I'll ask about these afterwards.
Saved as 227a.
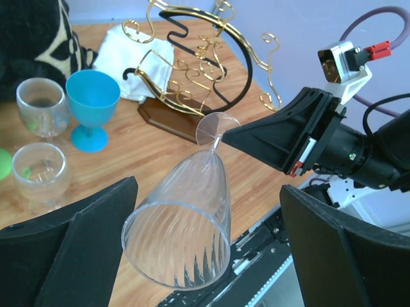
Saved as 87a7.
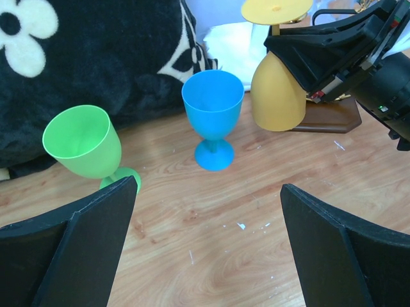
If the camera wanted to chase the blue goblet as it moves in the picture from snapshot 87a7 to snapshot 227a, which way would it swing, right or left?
left
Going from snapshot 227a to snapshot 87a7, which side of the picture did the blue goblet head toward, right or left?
right
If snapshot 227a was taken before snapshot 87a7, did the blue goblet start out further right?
no
